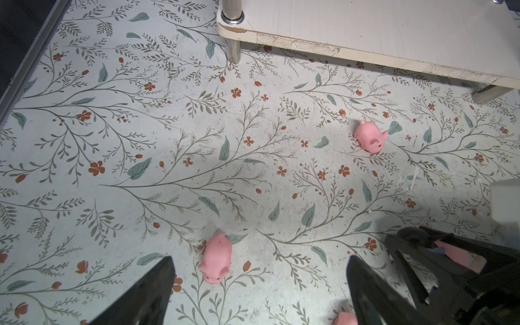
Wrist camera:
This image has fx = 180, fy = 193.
The pig at (216, 260) and the shelf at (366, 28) are 353 mm apart.
Checking the pig against the shelf, the farther from the camera turns out to be the shelf.
Edge to edge, the pig spans 31 mm.
